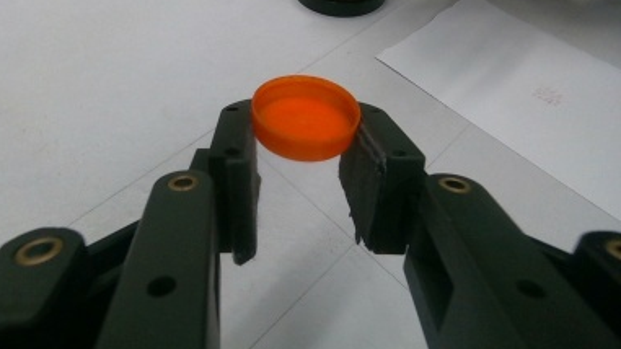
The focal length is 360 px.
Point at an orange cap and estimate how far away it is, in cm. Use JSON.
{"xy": [305, 116], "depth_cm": 10.7}
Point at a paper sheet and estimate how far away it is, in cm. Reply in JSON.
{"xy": [519, 83], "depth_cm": 20.9}
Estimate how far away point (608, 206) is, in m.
0.165
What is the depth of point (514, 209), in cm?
16.4
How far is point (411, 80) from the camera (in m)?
0.211
